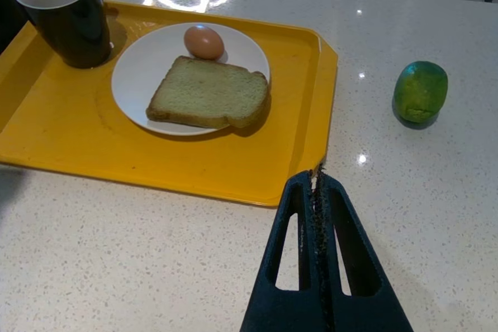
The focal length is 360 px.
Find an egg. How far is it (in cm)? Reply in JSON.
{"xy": [203, 41], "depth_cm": 46.6}
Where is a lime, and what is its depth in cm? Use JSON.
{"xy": [421, 90], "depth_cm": 42.0}
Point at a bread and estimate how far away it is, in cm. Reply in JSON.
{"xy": [207, 93], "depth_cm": 43.5}
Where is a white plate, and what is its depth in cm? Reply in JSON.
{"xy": [139, 78], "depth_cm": 46.6}
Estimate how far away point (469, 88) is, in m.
0.500
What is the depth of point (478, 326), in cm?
35.2
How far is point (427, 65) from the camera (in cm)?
42.9
